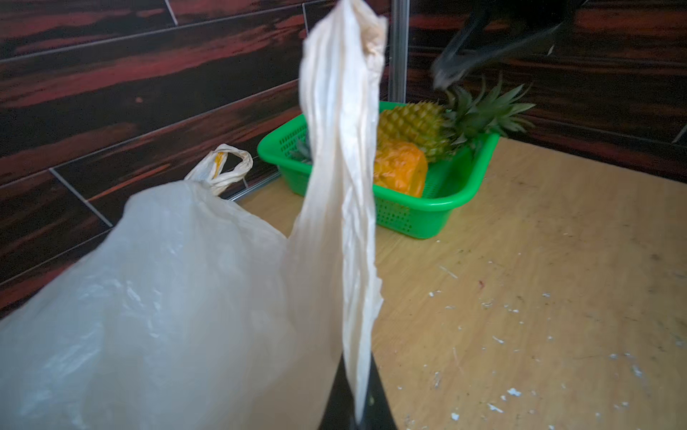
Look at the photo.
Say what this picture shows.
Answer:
A gripper holds up a white plastic bag in front of a green basket containing a pineapple and an orange bundle on a wooden surface.
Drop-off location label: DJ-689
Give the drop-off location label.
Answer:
DJ-689
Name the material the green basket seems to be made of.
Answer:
Green plastic
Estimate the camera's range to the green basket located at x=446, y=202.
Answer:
10.6in
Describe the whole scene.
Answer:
A translucent white bag is pulled up in the foreground, over a light wooden surface scattered with small pale scraps. Behind it, a green basket holding a pineapple and an orange item sits in a corner against dark, reddish-streaked wall panels. Another small, pale bag with yellow markings lies near the wall on the left.
